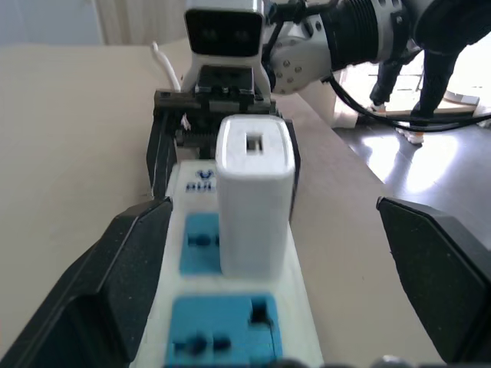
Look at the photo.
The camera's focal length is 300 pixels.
For my lab report, what is the width of the white charger? 2.4 cm
distance from camera to the white charger? 10.0 cm
How long is the white charger please? 6.3 cm
